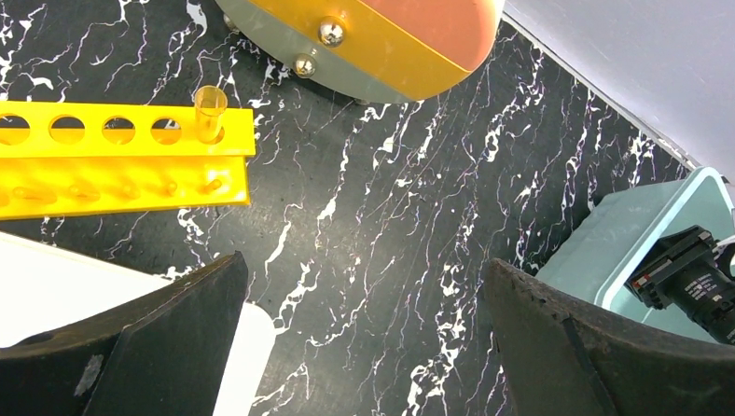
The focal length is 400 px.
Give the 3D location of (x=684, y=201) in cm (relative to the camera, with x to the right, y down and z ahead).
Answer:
(38.5, -0.7, 48.3)

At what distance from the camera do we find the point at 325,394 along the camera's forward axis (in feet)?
1.46

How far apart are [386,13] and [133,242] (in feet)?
0.99

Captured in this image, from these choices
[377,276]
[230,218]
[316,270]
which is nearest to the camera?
[230,218]

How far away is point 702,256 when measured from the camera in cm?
43.8

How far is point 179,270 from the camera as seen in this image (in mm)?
392

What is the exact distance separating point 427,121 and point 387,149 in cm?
7.0

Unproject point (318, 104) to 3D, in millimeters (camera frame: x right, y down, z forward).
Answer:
(-55, -117, 457)

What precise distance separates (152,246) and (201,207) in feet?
0.19

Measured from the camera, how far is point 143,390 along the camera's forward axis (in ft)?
0.27

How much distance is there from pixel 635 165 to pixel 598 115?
0.12 metres

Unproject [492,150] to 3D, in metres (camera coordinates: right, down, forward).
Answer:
(0.173, -0.079, 0.556)

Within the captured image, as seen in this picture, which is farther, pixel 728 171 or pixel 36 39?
pixel 728 171

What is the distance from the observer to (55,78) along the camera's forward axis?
357 millimetres

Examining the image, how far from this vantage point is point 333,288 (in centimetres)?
45.5

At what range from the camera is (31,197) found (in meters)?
0.33

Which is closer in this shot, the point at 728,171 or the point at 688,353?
the point at 688,353

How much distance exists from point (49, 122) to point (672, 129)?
87.4 centimetres

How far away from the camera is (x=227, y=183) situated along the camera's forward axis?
39.7cm

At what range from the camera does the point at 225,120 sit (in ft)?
1.08

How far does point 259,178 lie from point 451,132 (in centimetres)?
25.6

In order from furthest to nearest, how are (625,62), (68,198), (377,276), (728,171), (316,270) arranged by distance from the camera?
(728,171), (625,62), (377,276), (316,270), (68,198)

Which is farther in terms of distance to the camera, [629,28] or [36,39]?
[629,28]
